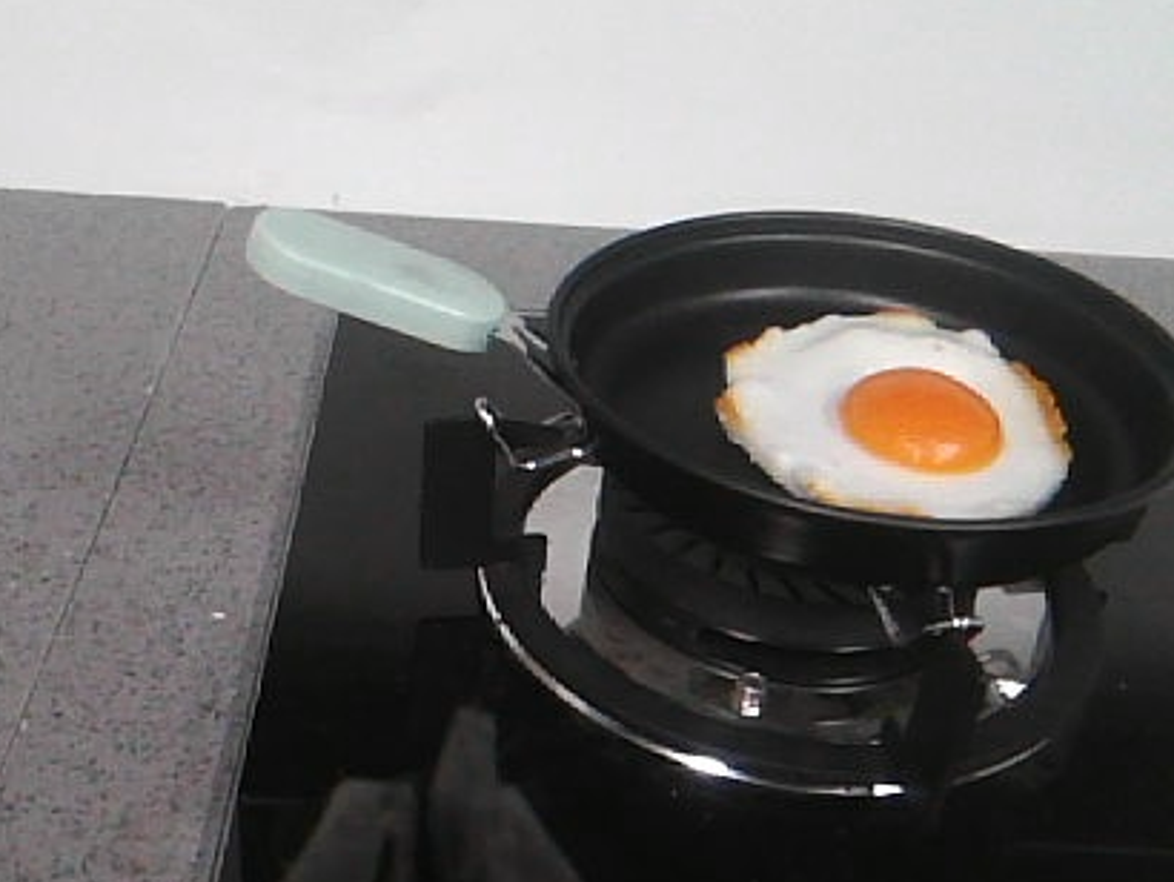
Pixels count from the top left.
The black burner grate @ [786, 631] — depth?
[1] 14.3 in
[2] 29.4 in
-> 1
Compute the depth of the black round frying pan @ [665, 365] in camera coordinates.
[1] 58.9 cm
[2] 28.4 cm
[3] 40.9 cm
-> 3
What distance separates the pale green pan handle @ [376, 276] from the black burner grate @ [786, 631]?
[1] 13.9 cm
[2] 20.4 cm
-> 1
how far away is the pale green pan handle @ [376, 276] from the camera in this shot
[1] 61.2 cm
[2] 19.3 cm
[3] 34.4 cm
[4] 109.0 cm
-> 3
